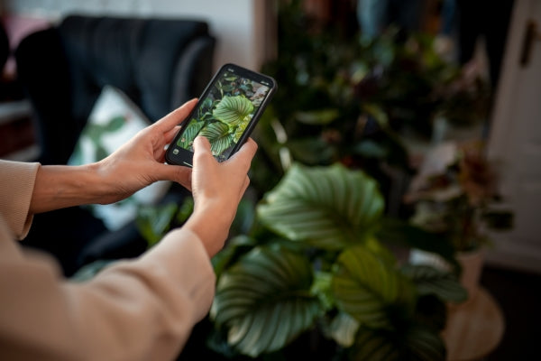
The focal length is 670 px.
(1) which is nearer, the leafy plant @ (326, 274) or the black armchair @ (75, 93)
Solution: the leafy plant
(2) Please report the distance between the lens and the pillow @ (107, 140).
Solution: approx. 6.5 feet
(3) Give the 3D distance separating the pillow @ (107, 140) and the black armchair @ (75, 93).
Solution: approx. 1.1 feet
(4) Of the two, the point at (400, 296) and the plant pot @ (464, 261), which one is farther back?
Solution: the plant pot @ (464, 261)
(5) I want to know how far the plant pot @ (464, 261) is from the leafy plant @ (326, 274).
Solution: approx. 1.4 feet
